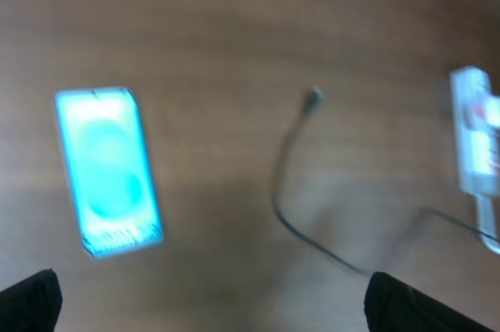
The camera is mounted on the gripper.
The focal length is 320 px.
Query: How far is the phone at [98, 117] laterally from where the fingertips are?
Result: left by 111 mm
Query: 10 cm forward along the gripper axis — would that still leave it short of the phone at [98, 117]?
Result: yes
